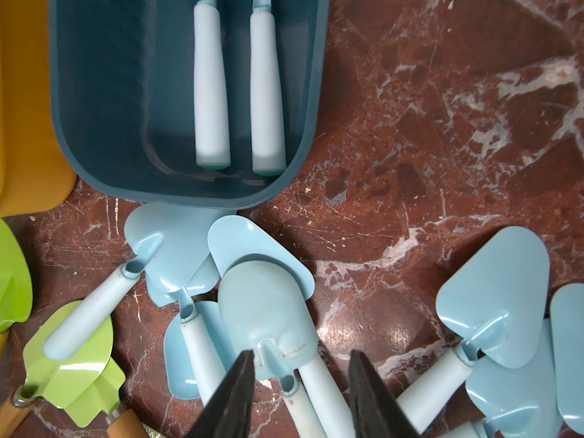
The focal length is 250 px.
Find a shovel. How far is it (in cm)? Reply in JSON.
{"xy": [491, 300], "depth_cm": 17.3}
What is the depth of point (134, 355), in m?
0.24
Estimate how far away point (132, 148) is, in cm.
19.7
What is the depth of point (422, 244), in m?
0.20
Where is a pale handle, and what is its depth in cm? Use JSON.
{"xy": [331, 406], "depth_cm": 19.1}
